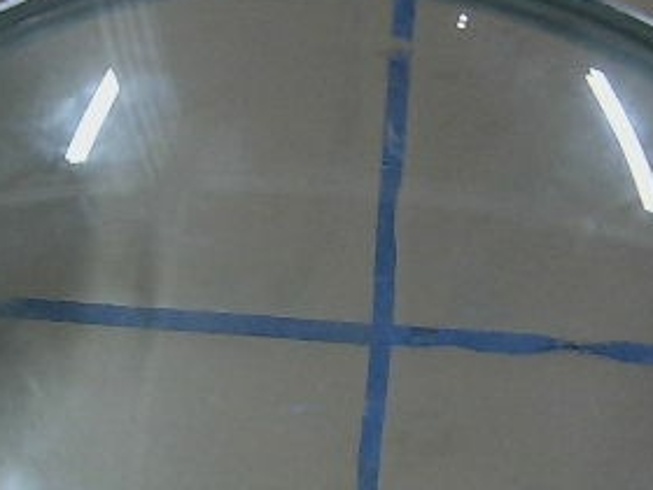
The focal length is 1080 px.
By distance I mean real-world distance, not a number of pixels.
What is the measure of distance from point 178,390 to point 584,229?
7.86 inches

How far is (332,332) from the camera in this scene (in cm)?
50.4

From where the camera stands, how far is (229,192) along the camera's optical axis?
0.50m

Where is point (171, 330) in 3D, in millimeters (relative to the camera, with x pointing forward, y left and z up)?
(502, 72, -40)

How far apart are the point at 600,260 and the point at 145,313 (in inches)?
8.24

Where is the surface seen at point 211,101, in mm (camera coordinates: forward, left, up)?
(490, 52, 65)

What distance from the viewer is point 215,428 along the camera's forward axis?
505mm

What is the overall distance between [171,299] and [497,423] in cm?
16.2

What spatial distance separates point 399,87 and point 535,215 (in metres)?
0.09

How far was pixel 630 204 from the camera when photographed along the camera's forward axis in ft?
1.66

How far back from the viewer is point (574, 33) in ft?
0.65

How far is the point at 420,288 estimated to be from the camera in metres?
0.50

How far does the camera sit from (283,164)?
1.634 ft

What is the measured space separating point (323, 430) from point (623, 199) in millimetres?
172

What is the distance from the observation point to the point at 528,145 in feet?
1.64

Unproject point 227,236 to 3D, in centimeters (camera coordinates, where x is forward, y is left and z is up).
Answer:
(50.2, 4.6, 0.4)

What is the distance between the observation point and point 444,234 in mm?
503

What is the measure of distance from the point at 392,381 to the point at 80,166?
0.570ft
